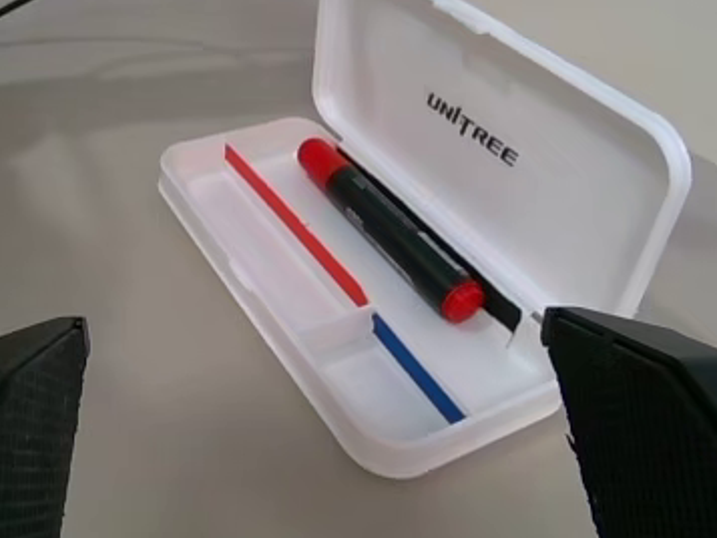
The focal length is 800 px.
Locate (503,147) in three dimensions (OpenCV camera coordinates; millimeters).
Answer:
(53, -45, 303)

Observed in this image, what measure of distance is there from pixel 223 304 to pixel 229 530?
104 millimetres

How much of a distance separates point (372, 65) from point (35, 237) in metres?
0.168

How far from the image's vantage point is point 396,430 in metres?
0.270

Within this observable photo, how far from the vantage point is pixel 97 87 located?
1.468ft

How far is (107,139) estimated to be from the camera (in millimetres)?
406

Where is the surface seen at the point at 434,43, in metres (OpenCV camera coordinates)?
(0.029, -0.089, 0.317)

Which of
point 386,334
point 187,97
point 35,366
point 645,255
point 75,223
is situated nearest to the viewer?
point 35,366

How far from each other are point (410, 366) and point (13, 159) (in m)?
0.233

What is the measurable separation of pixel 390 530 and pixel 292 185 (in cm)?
18.4

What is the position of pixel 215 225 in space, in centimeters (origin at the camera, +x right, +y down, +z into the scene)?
(-6.4, -1.9, 35.0)

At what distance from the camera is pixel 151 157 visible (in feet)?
1.298

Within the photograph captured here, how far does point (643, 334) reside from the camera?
8.9 centimetres

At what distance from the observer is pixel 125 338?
295 millimetres

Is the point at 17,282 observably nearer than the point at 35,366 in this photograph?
No

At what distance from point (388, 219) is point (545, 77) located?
0.300 ft

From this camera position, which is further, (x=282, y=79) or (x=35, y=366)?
(x=282, y=79)

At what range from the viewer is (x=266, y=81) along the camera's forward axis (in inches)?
18.53

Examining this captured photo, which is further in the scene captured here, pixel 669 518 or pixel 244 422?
pixel 244 422

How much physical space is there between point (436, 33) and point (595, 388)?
0.244 meters

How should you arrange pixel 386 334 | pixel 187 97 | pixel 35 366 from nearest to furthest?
pixel 35 366, pixel 386 334, pixel 187 97

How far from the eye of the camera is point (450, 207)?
33.7 centimetres

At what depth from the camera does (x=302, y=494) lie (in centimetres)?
25.0
